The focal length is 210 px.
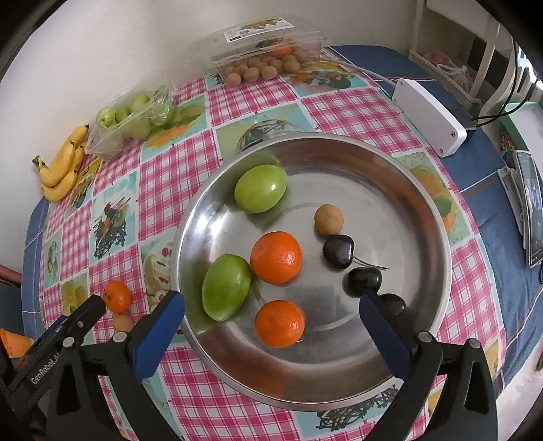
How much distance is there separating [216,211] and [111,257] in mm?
172

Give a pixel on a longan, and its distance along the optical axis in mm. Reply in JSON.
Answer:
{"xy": [122, 323], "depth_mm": 168}

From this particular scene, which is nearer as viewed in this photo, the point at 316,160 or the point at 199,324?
the point at 199,324

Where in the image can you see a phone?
(531,200)

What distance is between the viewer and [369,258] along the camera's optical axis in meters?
0.169

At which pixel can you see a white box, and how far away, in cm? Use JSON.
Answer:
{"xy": [429, 115], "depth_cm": 17.0}

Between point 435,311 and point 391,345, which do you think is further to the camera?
point 435,311

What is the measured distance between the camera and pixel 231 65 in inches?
9.04

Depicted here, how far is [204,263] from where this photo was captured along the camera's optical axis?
0.599ft

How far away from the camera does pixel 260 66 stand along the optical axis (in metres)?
0.265

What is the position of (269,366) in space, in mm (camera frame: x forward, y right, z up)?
(148, -1, -111)

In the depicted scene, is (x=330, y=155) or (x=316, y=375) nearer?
(x=316, y=375)

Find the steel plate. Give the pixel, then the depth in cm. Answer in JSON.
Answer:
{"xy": [390, 163], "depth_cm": 15.9}

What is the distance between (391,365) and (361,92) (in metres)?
0.321

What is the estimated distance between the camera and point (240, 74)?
269 millimetres

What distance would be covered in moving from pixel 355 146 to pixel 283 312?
15.7 centimetres

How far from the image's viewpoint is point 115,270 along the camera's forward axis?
21.2cm

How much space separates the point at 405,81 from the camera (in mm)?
176

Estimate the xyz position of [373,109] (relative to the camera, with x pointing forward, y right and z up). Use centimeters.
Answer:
(22.0, 14.0, 16.8)

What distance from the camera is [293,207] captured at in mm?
196

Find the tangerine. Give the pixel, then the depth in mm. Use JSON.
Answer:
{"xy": [117, 296], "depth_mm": 173}

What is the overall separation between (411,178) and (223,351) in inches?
8.58
